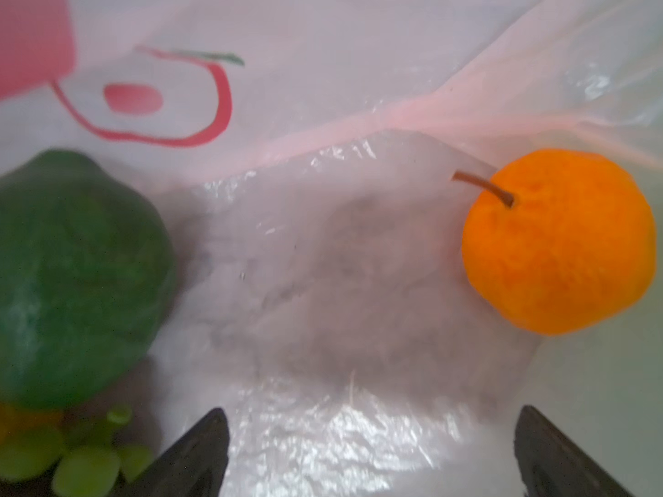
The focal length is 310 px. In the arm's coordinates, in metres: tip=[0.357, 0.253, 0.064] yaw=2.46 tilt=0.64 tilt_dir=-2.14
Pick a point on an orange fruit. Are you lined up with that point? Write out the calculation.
Orange fruit: at (560, 253)
Going straight down, the gripper lands at: (377, 385)
Gap right in the picture ~ 0.057 m
Gap up in the picture ~ 0.047 m
Picture right, in the arm's axes = (cos(yaw), sin(yaw)) = (cos(2.46), sin(2.46)) = (-0.777, 0.630)
Picture up, in the arm's axes = (-sin(yaw), cos(yaw)) = (-0.630, -0.777)
Move = gap right * picture right + gap up * picture up = 0.057 * (-0.777, 0.630) + 0.047 * (-0.630, -0.777) = (-0.074, -0.001) m
Goal = tip + move = (0.357, 0.253) + (-0.074, -0.001) = (0.283, 0.252) m
Distance to move = sqrt((-0.074)**2 + (-0.001)**2) = 0.074 m
Lined up (within 0.02 m)? 0.074 >= 0.02, so no
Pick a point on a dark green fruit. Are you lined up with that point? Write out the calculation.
Dark green fruit: at (58, 261)
Going straight down, the gripper lands at: (377, 385)
Gap right in the picture ~ -0.103 m
Gap up in the picture ~ 0.048 m
Picture right, in the arm's axes = (cos(yaw), sin(yaw)) = (cos(2.46), sin(2.46)) = (-0.777, 0.630)
Picture up, in the arm's axes = (-sin(yaw), cos(yaw)) = (-0.630, -0.777)
Move = gap right * picture right + gap up * picture up = -0.103 * (-0.777, 0.630) + 0.048 * (-0.630, -0.777) = (0.050, -0.102) m
Goal = tip + move = (0.357, 0.253) + (0.050, -0.102) = (0.407, 0.151) m
Distance to move = sqrt(0.050**2 + (-0.102)**2) = 0.114 m
Lined up (within 0.02 m)? 0.114 >= 0.02, so no
